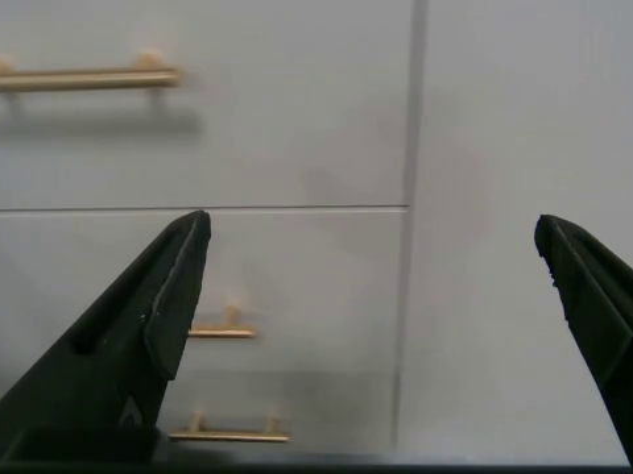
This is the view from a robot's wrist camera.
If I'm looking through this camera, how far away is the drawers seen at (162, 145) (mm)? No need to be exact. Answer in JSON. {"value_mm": 258}
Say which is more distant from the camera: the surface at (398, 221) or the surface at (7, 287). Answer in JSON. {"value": "surface at (7, 287)"}
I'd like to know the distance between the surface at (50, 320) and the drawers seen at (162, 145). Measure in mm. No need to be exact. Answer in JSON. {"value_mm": 255}
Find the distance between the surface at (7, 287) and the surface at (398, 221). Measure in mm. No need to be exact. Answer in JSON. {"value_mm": 333}
